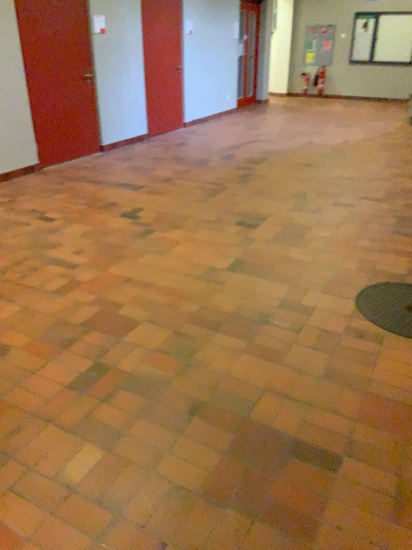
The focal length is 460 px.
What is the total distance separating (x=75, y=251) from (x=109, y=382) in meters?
1.57

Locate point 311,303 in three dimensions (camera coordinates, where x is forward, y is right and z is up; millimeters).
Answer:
(2805, 646, -207)

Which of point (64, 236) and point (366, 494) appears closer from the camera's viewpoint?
point (366, 494)

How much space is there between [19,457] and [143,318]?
3.46 feet

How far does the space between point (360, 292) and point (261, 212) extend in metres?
1.56

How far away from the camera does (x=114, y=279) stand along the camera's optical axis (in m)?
3.06

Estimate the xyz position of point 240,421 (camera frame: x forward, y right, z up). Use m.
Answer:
(1.92, 0.15, -0.63)

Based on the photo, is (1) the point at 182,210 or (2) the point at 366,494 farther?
(1) the point at 182,210

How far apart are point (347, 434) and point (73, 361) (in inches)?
51.8

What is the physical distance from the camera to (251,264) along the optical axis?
3.28m

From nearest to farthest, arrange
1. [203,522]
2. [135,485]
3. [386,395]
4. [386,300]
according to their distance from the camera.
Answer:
[203,522], [135,485], [386,395], [386,300]

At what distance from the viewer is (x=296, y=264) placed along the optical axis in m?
3.28

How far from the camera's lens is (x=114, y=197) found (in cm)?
464

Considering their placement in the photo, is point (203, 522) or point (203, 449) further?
point (203, 449)

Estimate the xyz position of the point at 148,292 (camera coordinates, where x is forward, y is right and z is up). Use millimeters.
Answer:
(2910, -361, -146)

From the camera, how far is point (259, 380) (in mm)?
2158

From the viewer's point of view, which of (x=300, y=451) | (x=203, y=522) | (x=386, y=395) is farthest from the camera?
(x=386, y=395)

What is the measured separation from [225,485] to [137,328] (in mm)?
1099

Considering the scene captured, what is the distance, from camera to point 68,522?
151 cm

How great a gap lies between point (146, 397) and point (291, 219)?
2.52 meters

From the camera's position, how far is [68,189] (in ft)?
16.1

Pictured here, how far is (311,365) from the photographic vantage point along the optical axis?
226 cm

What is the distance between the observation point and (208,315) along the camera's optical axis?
8.75 ft
